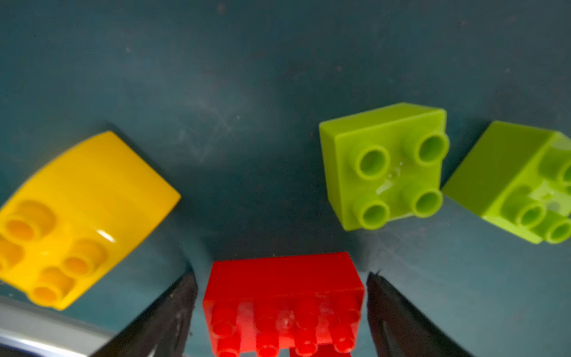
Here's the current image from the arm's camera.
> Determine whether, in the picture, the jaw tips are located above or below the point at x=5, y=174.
The jaw tips appear below the point at x=5, y=174 in the picture.
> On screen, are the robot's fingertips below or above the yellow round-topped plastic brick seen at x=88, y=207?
In the image, the robot's fingertips are below the yellow round-topped plastic brick seen at x=88, y=207.
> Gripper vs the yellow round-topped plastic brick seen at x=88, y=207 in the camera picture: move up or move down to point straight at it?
The gripper should go up.
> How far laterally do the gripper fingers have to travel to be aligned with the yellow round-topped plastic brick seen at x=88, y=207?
Approximately 5.8 centimeters left.
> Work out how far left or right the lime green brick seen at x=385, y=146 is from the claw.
From here, 3.0 centimeters right.
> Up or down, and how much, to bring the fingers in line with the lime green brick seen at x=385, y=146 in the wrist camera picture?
Looks like 6.8 centimeters up.
